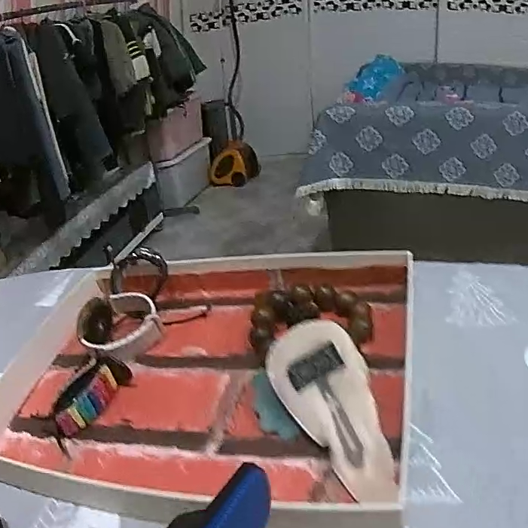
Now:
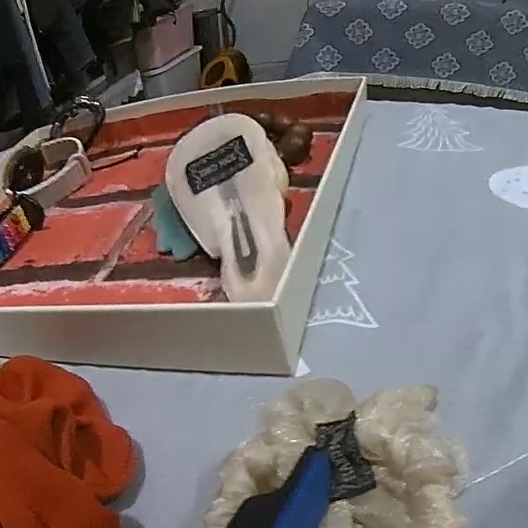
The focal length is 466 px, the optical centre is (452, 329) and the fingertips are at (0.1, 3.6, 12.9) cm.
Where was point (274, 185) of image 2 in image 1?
[364, 384]
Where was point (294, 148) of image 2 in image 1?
[362, 331]
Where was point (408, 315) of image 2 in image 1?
[482, 491]
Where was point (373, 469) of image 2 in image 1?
out of view
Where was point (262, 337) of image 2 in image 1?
[389, 523]
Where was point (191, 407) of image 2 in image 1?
out of view
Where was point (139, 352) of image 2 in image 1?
out of view
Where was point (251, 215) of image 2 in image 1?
[350, 413]
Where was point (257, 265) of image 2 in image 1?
[364, 457]
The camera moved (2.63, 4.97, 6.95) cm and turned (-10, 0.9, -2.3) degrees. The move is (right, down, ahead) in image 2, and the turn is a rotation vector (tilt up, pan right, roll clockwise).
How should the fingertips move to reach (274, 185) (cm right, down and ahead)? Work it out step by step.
In image 1: (364, 384)
Lens distortion: too large to triangulate
Estimated depth: about 19.2 cm
Right of the camera: about -8.0 cm
Down from the camera: about -6.5 cm
From the fingertips = (right, down, depth) - fingertips = (-8.0, -6.5, 19.2) - (0.1, 3.6, 12.9) = (-8.1, -10.1, 6.3) cm
Between the fingers? no
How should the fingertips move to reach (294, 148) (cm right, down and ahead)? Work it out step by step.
In image 1: (362, 331)
Lens distortion: too large to triangulate
Estimated depth: about 25.0 cm
Right of the camera: about -9.4 cm
Down from the camera: about -10.7 cm
From the fingertips = (right, down, depth) - fingertips = (-9.4, -10.7, 25.0) - (0.1, 3.6, 12.9) = (-9.5, -14.3, 12.1) cm
Between the fingers? no
